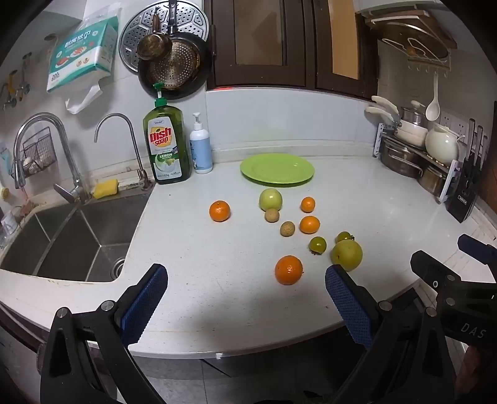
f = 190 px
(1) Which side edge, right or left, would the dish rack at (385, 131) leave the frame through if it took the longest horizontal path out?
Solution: left
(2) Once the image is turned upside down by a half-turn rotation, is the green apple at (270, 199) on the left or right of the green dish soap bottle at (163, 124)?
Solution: left
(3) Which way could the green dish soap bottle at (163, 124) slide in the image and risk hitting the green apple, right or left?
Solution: right
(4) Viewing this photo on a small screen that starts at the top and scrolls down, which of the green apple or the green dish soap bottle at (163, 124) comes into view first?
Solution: the green dish soap bottle
